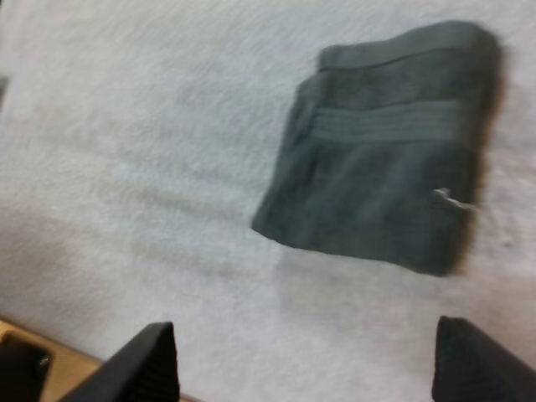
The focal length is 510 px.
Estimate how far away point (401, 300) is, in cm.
34.9
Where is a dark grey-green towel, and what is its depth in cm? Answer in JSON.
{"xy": [382, 136], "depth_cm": 37.3}
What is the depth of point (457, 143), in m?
0.345
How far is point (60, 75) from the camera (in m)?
0.576
